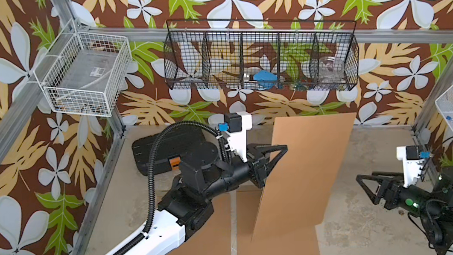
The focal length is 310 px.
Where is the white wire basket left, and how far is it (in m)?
(100, 67), 0.887 m
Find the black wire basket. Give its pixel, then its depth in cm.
(270, 55), 101.1 cm
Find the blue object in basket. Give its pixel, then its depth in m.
(266, 80), 0.958 m
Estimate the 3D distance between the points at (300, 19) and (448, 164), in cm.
71.5
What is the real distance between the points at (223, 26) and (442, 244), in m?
0.802
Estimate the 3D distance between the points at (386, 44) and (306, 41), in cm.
26.5
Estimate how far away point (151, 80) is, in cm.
110.1
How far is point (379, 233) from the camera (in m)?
0.960
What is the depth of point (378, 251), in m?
0.943
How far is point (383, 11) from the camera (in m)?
0.911
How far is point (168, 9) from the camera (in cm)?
90.9
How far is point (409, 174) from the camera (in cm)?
68.3
